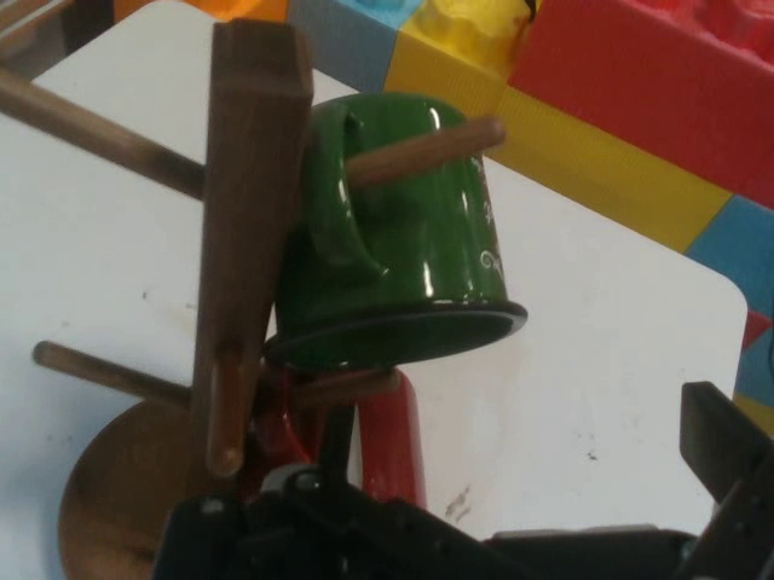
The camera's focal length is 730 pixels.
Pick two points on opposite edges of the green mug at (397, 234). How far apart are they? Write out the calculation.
Real size ≈ 10.0 cm
Edge pixels: (397, 93), (397, 364)
Size in pixels = 364 - 93 = 271 px
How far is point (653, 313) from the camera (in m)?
0.59
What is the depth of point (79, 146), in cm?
18.4
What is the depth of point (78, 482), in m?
0.39
